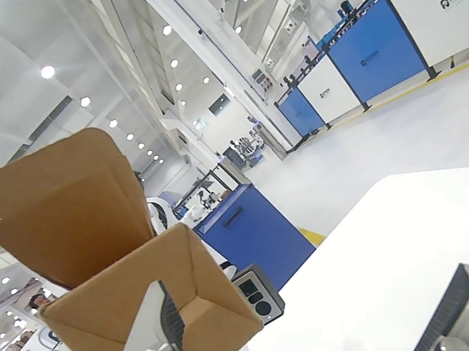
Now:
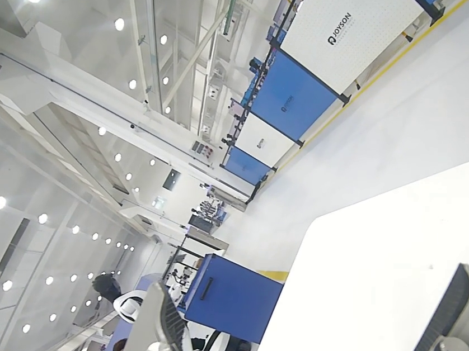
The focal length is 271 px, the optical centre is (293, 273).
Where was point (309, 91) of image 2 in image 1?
[398, 52]
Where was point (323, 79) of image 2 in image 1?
[418, 44]
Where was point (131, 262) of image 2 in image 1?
[157, 173]
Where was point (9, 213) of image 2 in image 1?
[54, 85]
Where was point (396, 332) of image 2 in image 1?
out of view
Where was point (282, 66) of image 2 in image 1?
[379, 14]
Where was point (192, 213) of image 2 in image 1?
[229, 145]
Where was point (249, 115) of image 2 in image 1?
[323, 60]
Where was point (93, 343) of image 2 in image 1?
hidden
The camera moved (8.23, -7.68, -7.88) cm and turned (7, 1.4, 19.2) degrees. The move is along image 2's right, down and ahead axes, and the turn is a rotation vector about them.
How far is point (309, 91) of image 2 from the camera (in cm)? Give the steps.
Same point in image 1: (398, 52)
Lens distortion: too large to triangulate
Estimated depth ≈ 365.0 cm
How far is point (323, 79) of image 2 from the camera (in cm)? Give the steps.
Same point in image 1: (418, 44)
Lens distortion: too large to triangulate
Estimated depth ≈ 330.9 cm
